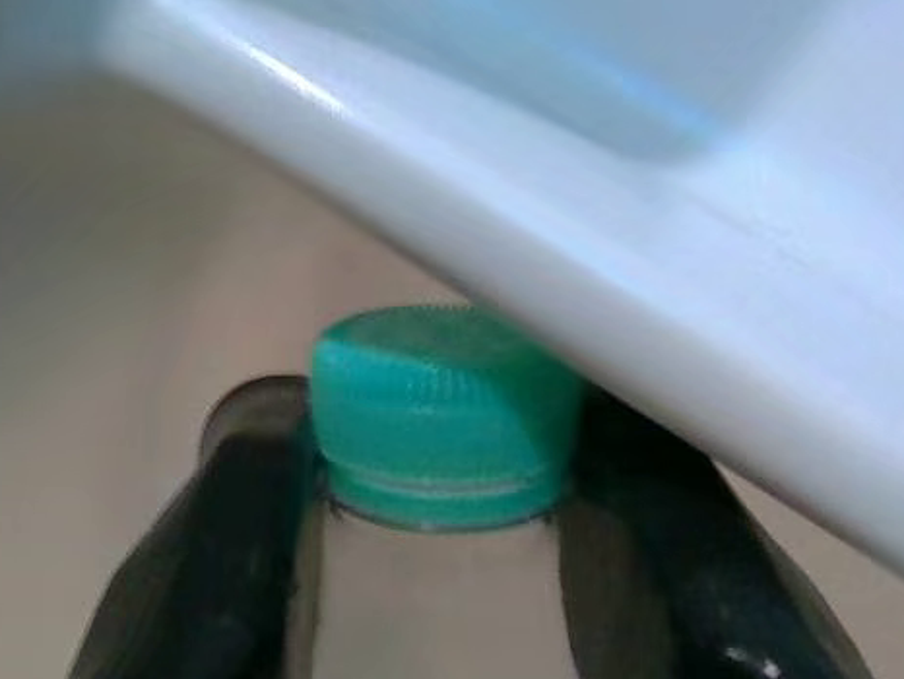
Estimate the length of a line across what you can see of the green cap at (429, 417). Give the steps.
Physical size ~ 2.6 cm
Edges: (311, 417), (577, 417)
Size in the image = 577 - 311 = 266 px
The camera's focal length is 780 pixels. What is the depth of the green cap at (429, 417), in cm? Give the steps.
Distance from the camera = focal length * physical size / size in the image = 780 * 2.6 / 266 = 7.6 cm
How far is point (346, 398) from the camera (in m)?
0.074
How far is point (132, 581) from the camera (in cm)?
6.3
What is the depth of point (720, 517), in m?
0.062
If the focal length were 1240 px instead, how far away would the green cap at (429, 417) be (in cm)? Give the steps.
Distance from the camera = focal length * physical size / size in the image = 1240 * 2.6 / 266 = 12.1 cm
